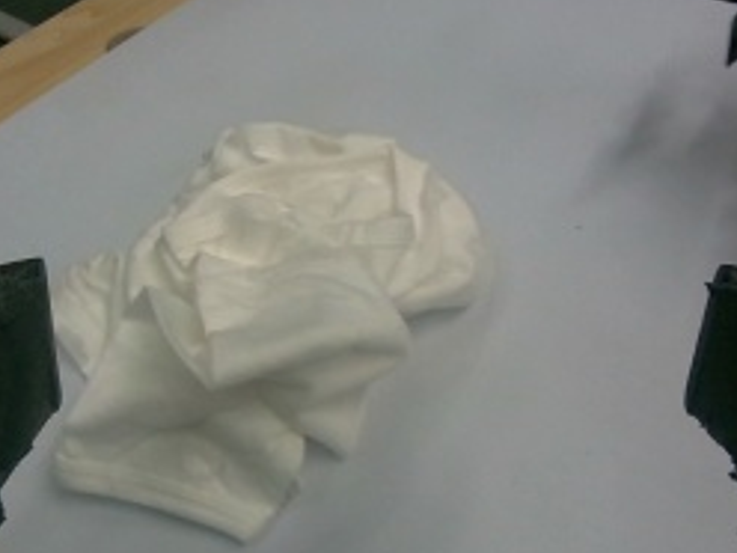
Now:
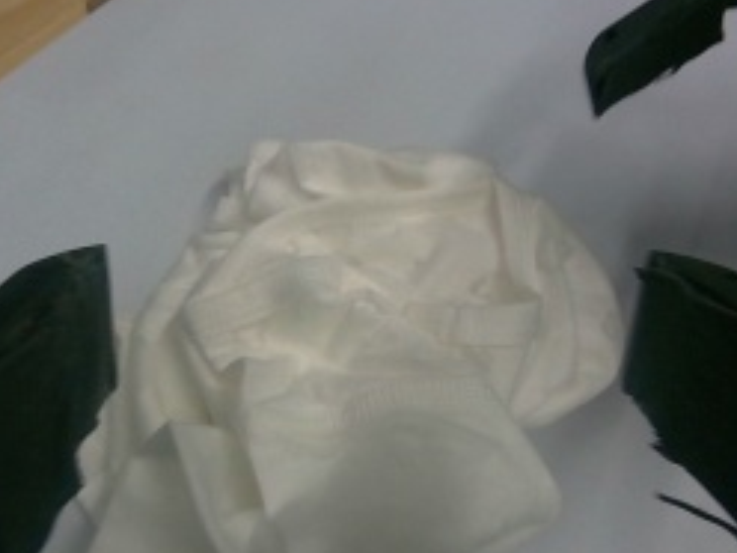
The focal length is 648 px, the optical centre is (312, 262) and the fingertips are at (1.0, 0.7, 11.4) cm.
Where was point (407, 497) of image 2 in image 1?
[297, 318]
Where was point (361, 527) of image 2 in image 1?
[268, 339]
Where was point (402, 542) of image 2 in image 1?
[293, 344]
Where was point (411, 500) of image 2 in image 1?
[299, 319]
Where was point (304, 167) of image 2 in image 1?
[255, 142]
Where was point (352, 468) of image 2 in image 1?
[266, 312]
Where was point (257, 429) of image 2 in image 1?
[204, 290]
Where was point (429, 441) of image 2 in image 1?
[318, 290]
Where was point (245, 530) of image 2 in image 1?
[195, 350]
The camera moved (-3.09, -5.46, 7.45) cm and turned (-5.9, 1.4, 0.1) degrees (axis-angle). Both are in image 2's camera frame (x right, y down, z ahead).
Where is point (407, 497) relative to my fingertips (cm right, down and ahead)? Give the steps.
In image 1: (297, 318)
Lens distortion: small
With the camera's turn undone = (297, 318) rotated by (5.9, -1.4, -0.1) degrees = (281, 251)
Parallax in y = 251 - 497 = -246 px
Pixels from centre = 251 - 262 = -11 px
Depth = (focal length × move down - pixels from centre × move ahead) / parallax = (648 × (-5.46) - (-11) × 7.45) / (-246) = (-3538.08 - (-81.95)) / (-246) = -3456.13 / (-246) = 14.0 cm
Right of the camera = (x - centre x) × depth / focal length = (407 - 312) × 14.0 / 648 = 2.1 cm
Down from the camera = (y - centre y) × depth / focal length = (497 - 262) × 14.0 / 648 = 5.1 cm
Offset = (right, down, depth) - fingertips = (2.1, 5.1, 14.0) - (1.0, 0.7, 11.4) = (1.1, 4.4, 2.6) cm
Between the fingers? no
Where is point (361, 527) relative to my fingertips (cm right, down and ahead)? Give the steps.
In image 1: (268, 339)
Lens distortion: small
With the camera's turn undone = (268, 339) rotated by (5.9, -1.4, -0.1) degrees = (252, 272)
Parallax in y = 272 - 527 = -255 px
Pixels from centre = 272 - 262 = 10 px
Depth = (focal length × move down - pixels from centre × move ahead) / parallax = (648 × (-5.46) - 10 × 7.45) / (-255) = (-3538.08 - 74.5) / (-255) = -3612.58 / (-255) = 14.2 cm
Right of the camera = (x - centre x) × depth / focal length = (361 - 312) × 14.2 / 648 = 1.1 cm
Down from the camera = (y - centre y) × depth / focal length = (527 - 262) × 14.2 / 648 = 5.8 cm
Offset = (right, down, depth) - fingertips = (1.1, 5.8, 14.2) - (1.0, 0.7, 11.4) = (0.1, 5.1, 2.8) cm
Between the fingers? no
